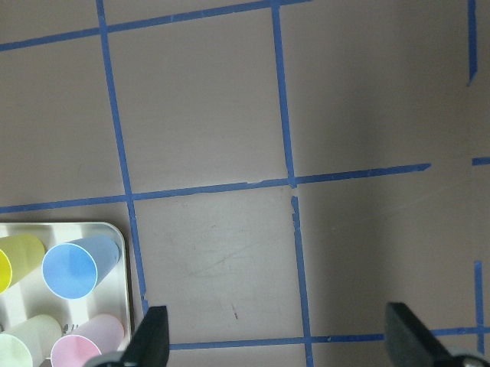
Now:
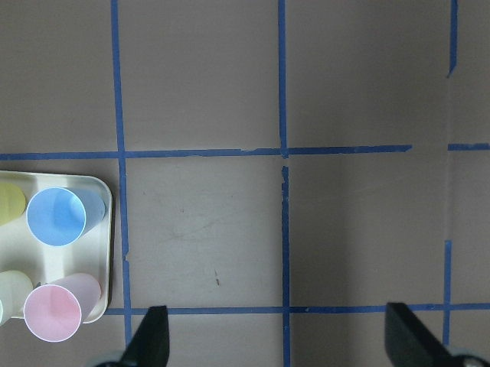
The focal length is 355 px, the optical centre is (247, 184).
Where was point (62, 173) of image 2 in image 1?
[74, 220]
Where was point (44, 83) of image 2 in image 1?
[47, 134]
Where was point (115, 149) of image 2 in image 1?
[123, 192]
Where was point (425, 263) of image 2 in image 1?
[453, 286]
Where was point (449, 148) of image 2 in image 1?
[474, 163]
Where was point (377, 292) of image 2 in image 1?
hidden
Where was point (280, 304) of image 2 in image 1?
[301, 335]
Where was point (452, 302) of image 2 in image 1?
[485, 324]
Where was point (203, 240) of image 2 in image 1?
[217, 276]
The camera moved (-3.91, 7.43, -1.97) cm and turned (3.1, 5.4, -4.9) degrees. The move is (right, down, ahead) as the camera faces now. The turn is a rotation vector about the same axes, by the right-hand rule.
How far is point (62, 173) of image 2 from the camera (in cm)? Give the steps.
In image 1: (74, 220)
Lens distortion: small
Corrected for the turn = (74, 220) rotated by (-3.1, -5.4, 4.9) degrees = (26, 225)
Disparity in y = 225 - 173 = 52 px
Pixels from centre = 225 - 184 = 41 px
Depth = (focal length · move down - pixels from centre · move ahead) / disparity = (355 · 7.43 - 41 · (-1.97)) / 52 = (2637.65 - (-80.77)) / 52 = 2718.42 / 52 = 52.3 cm
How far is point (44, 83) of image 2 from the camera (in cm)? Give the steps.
In image 1: (47, 134)
Lens distortion: small
Corrected for the turn = (47, 134) rotated by (-3.1, -5.4, 4.9) degrees = (7, 132)
Disparity in y = 132 - 83 = 49 px
Pixels from centre = 132 - 184 = -52 px
Depth = (focal length · move down - pixels from centre · move ahead) / disparity = (355 · 7.43 - (-52) · (-1.97)) / 49 = (2637.65 - 102.44) / 49 = 2535.21 / 49 = 51.7 cm
